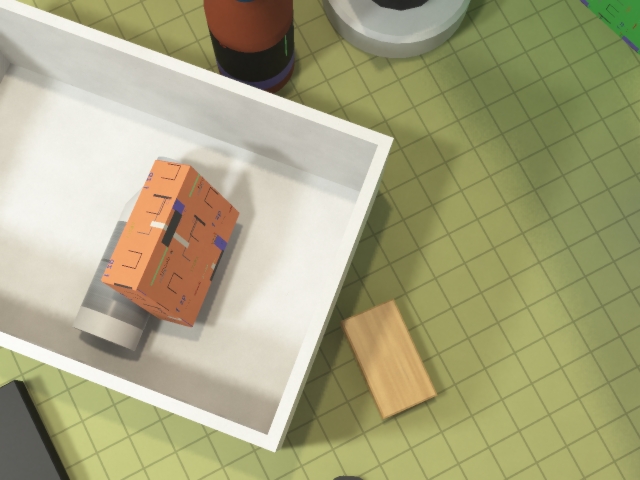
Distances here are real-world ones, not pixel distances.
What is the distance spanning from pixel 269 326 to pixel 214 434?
0.276 feet

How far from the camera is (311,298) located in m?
0.660

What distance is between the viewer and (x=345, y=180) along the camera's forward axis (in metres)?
0.663

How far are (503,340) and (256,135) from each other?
0.228 m

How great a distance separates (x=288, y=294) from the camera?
0.661m

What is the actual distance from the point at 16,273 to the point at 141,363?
11.2cm

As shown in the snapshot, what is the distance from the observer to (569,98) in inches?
27.47

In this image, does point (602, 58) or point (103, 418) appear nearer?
point (103, 418)

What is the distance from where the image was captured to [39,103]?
688mm

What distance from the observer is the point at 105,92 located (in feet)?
2.215

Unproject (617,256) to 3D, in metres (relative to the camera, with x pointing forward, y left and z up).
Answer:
(0.673, -0.217, -0.012)

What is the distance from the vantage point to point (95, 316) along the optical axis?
611 mm

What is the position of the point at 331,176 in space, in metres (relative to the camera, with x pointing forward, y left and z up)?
(0.667, -0.008, 0.046)

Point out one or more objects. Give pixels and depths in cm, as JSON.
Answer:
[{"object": "box", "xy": [172, 243], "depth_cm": 58.6}]

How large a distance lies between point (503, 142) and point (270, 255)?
7.63 inches

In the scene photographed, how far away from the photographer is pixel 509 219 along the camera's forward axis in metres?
0.678

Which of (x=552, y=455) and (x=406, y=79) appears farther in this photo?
(x=406, y=79)

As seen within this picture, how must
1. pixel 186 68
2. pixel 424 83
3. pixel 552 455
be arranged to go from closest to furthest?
1. pixel 186 68
2. pixel 552 455
3. pixel 424 83
